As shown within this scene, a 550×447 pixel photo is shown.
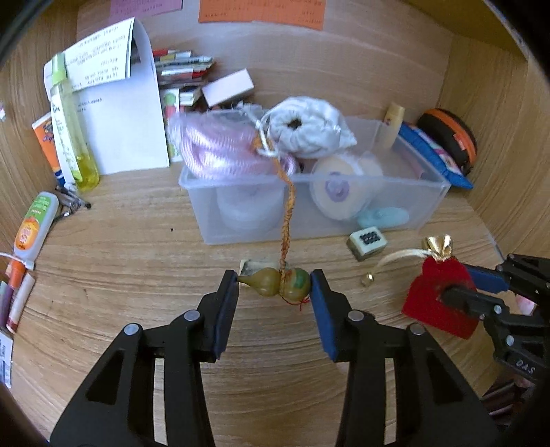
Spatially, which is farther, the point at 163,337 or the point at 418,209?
the point at 418,209

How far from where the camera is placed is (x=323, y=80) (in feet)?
1.052

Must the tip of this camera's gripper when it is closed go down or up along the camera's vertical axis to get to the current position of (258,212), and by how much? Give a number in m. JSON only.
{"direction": "up", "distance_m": 0.043}

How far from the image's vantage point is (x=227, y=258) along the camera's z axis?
181 millimetres

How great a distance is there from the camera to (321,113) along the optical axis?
0.546ft

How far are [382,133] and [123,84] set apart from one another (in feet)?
1.215

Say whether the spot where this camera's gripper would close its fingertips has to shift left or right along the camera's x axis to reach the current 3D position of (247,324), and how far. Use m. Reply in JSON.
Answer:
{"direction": "left", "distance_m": 0.020}

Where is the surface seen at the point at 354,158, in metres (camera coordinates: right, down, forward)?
(0.075, -0.060, 0.183)

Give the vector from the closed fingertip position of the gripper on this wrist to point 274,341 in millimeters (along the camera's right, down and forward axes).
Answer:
(-1, 51, 4)

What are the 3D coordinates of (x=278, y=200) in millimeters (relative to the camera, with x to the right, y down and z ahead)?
(3, -16, 159)

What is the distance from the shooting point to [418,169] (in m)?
0.213

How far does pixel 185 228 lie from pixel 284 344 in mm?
143

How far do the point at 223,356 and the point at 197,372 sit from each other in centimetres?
8.2

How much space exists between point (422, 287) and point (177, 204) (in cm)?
25.2

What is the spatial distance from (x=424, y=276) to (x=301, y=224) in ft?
0.371

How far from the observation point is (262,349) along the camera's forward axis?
0.130 metres

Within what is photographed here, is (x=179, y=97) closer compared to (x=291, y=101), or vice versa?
(x=291, y=101)

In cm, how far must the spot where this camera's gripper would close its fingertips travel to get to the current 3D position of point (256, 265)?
4.0

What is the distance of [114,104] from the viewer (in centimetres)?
18.6

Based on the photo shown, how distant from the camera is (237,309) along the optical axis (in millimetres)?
150

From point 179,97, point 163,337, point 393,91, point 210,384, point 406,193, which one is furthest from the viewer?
point 393,91

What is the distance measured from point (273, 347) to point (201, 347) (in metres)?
0.083

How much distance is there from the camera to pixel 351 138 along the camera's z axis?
216 millimetres

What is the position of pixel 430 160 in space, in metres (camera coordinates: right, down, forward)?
(0.270, -0.109, 0.285)

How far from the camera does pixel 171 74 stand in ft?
0.635

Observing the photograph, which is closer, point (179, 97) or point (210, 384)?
point (210, 384)

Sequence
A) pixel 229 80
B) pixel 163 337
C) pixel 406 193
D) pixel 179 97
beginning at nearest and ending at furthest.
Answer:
pixel 163 337 → pixel 406 193 → pixel 179 97 → pixel 229 80
